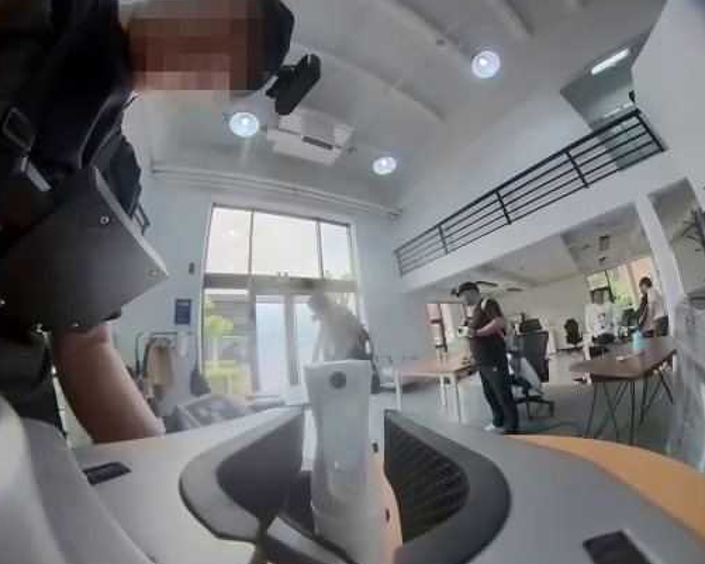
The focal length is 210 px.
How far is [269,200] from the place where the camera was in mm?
5828

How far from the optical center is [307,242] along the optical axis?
652.4 centimetres

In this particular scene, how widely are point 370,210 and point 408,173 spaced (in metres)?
1.920

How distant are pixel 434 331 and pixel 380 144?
6.878 metres

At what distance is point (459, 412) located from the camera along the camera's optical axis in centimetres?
247.2

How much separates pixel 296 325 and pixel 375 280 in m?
2.890

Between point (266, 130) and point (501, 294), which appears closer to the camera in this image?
point (266, 130)

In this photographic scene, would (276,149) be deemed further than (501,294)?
No

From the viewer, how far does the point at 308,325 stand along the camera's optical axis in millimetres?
5862

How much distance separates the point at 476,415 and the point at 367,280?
15.520 ft

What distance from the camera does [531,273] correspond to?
622.5 cm

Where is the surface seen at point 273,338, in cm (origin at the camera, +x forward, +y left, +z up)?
(523.7, 207.9, -146.8)

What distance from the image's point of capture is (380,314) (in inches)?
259.66

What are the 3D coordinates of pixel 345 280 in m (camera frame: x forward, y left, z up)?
(6.843, 0.227, 0.049)

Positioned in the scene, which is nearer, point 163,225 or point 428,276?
point 163,225

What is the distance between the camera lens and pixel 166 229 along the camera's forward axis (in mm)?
4147

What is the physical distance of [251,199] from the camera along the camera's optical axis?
18.309 feet

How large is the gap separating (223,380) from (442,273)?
21.344 feet

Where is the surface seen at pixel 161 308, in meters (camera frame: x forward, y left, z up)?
(3.672, 4.225, -0.507)

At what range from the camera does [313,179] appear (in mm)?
6309

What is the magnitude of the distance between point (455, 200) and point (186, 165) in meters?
7.431
